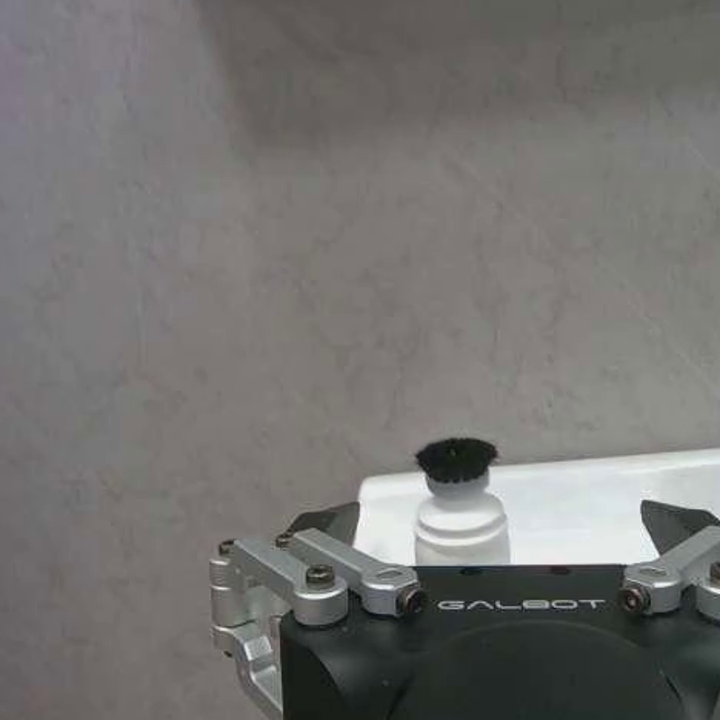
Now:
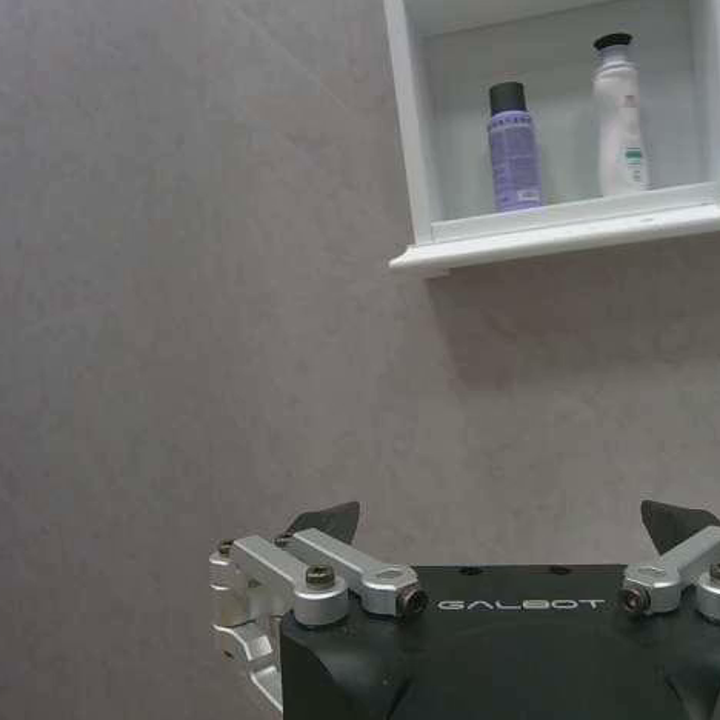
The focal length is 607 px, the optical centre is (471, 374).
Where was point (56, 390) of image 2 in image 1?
out of view
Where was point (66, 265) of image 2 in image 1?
out of view
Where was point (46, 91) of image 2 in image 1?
out of view
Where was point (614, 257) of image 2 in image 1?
out of view
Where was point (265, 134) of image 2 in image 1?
out of view
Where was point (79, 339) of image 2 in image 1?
out of view
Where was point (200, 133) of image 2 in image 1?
out of view
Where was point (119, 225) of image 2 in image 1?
out of view
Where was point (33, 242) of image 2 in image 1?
out of view
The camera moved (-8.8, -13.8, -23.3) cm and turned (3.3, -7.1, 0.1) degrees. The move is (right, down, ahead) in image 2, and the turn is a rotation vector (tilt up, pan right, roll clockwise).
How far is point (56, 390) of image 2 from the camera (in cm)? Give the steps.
Same point in image 1: out of view, so can't triangulate
Depth by eye ~ 72.0 cm
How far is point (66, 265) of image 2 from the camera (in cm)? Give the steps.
Same point in image 1: out of view, so can't triangulate
Depth by eye ~ 69.3 cm
